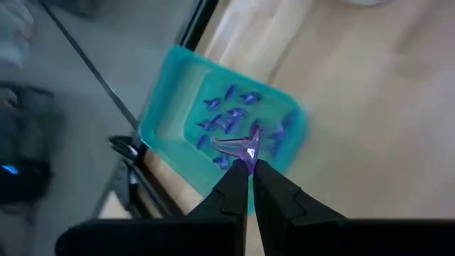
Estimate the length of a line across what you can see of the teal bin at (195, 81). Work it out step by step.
Real span ≈ 14.7 cm
Edges: (194, 188), (244, 77)
Apparent span = √((244 - 194)² + (188 - 77)²) = 122 px
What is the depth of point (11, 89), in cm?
265.1
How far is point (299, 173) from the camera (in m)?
0.246
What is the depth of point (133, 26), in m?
2.010
